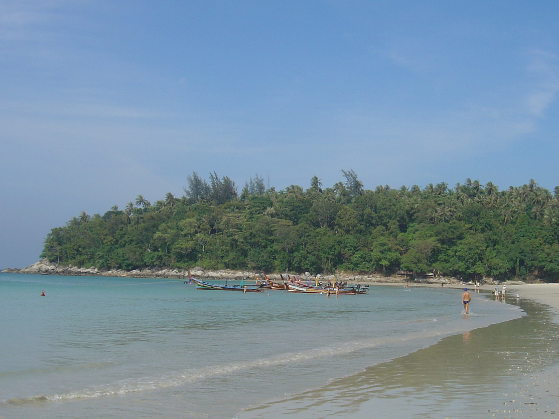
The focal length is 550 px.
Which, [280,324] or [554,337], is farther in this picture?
[280,324]

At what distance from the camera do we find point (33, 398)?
34.1ft

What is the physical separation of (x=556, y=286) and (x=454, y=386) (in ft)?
243

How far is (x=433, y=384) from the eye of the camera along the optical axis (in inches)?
422

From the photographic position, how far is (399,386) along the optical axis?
34.9 feet

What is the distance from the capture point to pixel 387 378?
460 inches

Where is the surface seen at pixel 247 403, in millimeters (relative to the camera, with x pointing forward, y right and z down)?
(9820, -575, 3501)

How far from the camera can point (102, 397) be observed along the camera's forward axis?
10.6m

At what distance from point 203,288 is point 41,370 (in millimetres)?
62427

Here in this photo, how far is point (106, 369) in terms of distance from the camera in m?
14.0

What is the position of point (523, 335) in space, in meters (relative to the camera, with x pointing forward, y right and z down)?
(19.63, 8.98, 4.65)

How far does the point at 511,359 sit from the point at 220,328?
14431mm

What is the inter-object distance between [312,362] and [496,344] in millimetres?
6446

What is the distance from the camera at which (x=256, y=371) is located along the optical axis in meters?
13.4

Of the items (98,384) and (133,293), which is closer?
(98,384)

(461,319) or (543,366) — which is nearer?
(543,366)

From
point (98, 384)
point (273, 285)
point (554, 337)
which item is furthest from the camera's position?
point (273, 285)

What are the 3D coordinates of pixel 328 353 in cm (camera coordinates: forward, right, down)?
(1637, 148, 435)

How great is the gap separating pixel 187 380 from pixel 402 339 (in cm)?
1005

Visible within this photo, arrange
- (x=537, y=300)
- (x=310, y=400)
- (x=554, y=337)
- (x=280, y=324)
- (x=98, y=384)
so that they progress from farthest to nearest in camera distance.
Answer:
1. (x=537, y=300)
2. (x=280, y=324)
3. (x=554, y=337)
4. (x=98, y=384)
5. (x=310, y=400)

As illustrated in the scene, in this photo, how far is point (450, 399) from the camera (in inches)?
362

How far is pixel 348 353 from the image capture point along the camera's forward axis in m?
16.4

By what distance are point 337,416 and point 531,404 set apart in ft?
10.2
